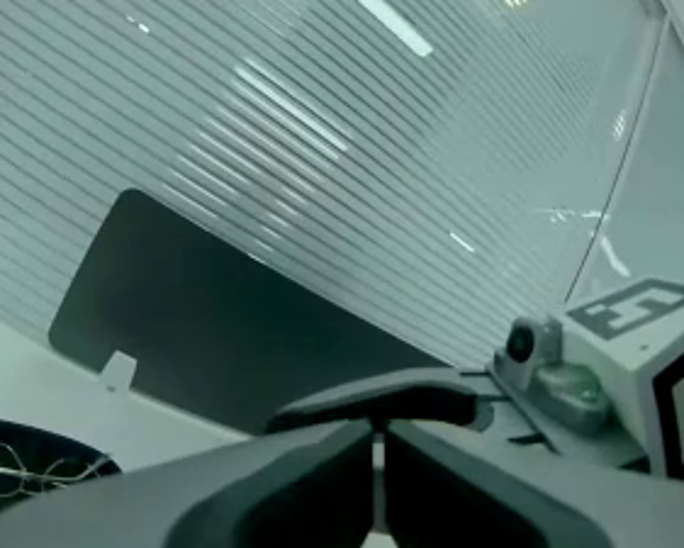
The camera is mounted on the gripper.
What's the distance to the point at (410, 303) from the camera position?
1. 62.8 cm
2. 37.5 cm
1
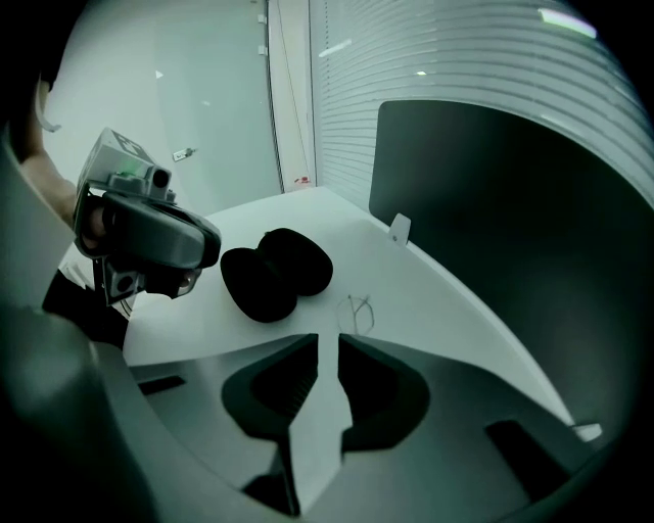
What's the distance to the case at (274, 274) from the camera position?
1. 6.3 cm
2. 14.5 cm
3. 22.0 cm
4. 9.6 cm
3
